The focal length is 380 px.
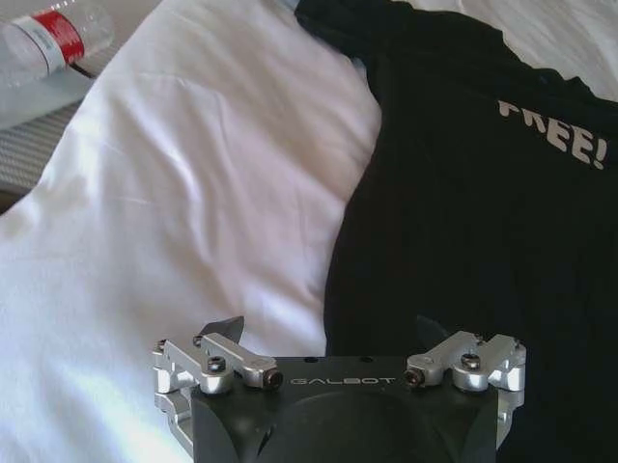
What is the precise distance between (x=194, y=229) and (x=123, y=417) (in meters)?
0.107

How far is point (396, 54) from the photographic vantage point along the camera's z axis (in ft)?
1.447

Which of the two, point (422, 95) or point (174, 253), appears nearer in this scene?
point (174, 253)

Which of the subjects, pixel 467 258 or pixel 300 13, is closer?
pixel 467 258

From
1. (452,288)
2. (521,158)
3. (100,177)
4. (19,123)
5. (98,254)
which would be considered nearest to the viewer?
(98,254)

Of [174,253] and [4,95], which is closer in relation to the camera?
[174,253]

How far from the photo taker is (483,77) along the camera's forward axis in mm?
502

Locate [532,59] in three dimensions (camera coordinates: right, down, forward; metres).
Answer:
(0.360, -0.289, 0.615)

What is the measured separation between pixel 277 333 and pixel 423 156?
0.674 feet

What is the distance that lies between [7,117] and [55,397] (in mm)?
434

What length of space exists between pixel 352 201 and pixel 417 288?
3.03 inches

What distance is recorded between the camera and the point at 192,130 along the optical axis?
27.1 cm

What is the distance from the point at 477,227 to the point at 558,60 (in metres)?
0.529

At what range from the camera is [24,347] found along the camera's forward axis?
0.175 meters

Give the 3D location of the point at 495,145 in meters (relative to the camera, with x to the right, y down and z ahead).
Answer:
(0.192, -0.095, 0.393)

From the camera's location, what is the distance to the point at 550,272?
1.025 feet

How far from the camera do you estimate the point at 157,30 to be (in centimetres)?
32.1

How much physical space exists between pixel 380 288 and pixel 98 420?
0.552ft

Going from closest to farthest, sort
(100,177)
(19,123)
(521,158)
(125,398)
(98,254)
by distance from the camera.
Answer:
(125,398) < (98,254) < (100,177) < (521,158) < (19,123)

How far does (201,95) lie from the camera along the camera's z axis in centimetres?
28.6

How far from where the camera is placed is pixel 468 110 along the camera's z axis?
0.423 meters

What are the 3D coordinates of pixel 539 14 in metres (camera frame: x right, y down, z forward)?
(0.451, -0.440, 0.747)

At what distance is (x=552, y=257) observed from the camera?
12.77 inches
